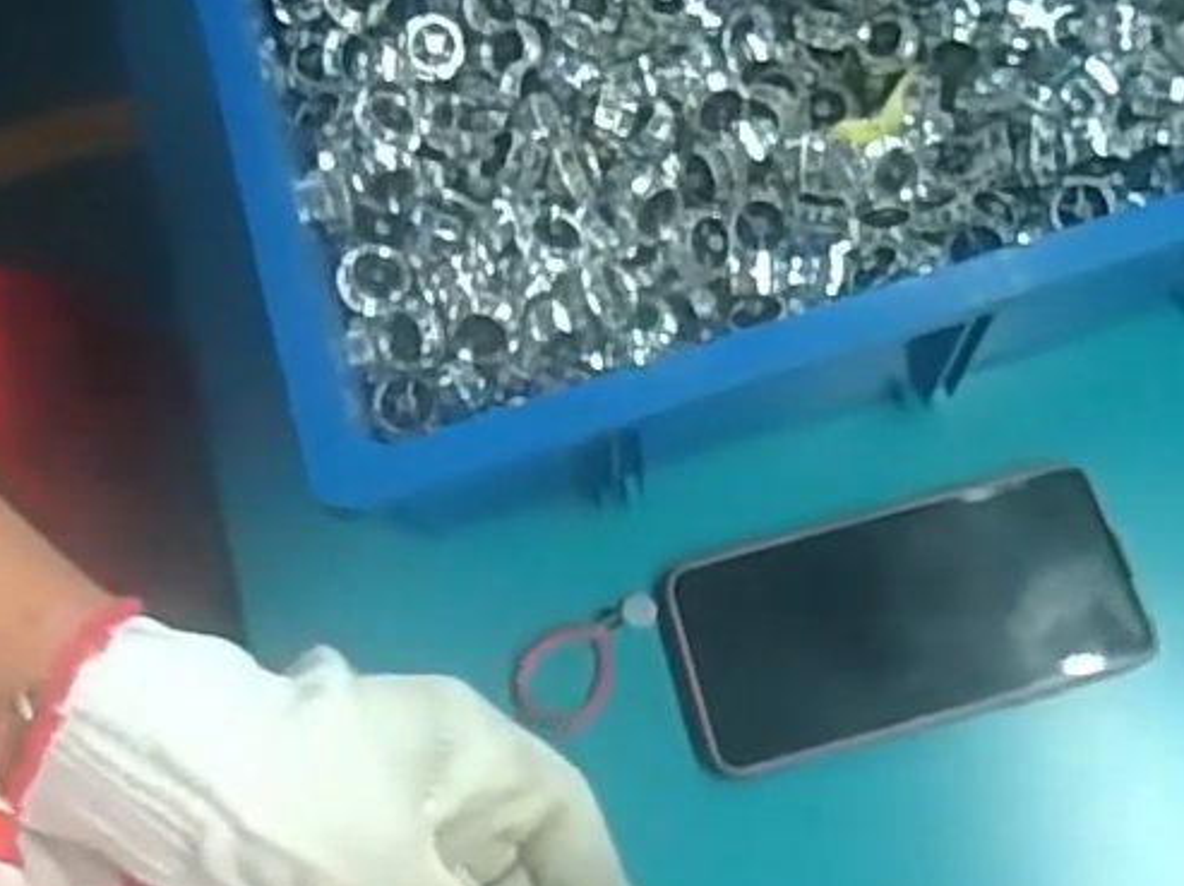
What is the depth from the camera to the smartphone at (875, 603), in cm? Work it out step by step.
Edges: (675, 684), (1128, 559)
True size parallel to the image plane: about 17.1 cm
Size in the image = sqrt((1128 - 675)^2 + (684 - 559)^2) = 470 px
Focal length: about 1400 px
Distance = focal length * true size / size in the image = 1400 * 17.1 / 470 = 50.9 cm
